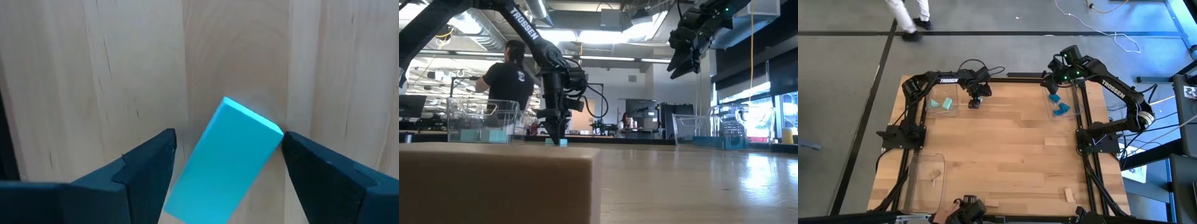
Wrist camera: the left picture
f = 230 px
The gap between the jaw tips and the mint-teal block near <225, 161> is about 0.5 in.
